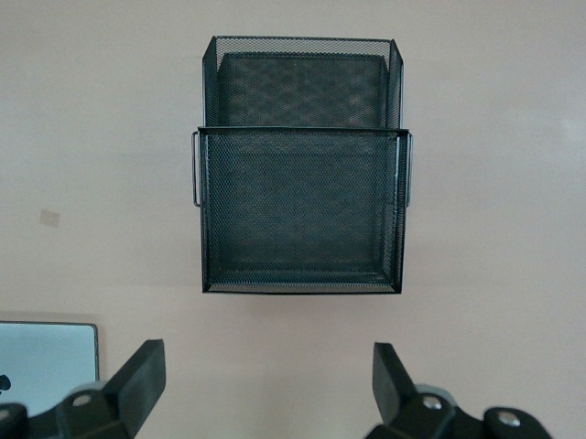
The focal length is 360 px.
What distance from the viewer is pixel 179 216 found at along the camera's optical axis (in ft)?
1.882

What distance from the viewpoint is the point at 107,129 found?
1.822 feet

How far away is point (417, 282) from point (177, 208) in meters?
0.416

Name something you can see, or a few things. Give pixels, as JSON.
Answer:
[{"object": "black two-tier mesh tray", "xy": [302, 210]}]

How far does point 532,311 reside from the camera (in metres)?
0.603

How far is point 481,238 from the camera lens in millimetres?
587

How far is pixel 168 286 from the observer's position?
0.587 meters

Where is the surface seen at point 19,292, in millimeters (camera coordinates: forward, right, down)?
(585, -460, 119)

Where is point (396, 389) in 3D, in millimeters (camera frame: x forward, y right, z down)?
(114, 33, 55)

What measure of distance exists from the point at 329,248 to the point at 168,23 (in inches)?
16.99

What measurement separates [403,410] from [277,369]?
0.542 m

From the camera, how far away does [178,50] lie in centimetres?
54.3

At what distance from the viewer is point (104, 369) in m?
0.603

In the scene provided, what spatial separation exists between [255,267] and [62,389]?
0.391m

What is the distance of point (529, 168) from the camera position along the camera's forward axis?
1.883ft

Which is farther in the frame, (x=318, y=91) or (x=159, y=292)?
(x=159, y=292)

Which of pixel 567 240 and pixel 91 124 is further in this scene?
pixel 567 240
